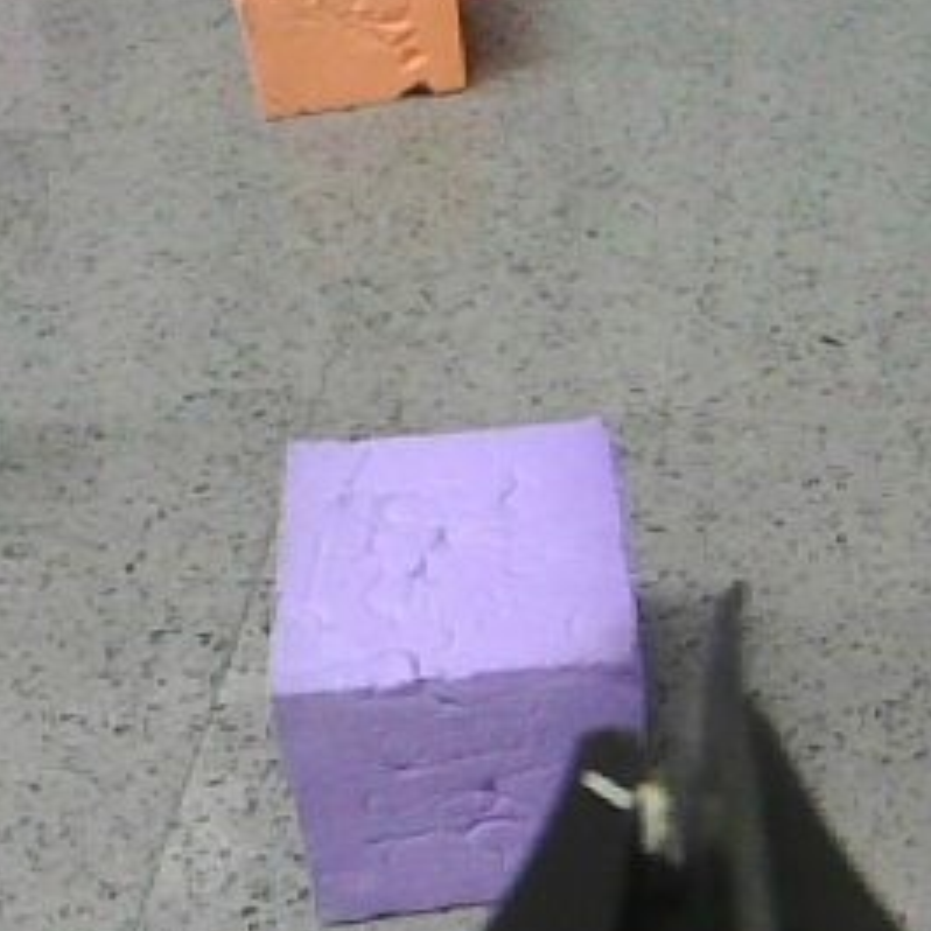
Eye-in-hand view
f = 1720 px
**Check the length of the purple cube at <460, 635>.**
0.081 m, roughly.

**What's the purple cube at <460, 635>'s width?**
0.056 m

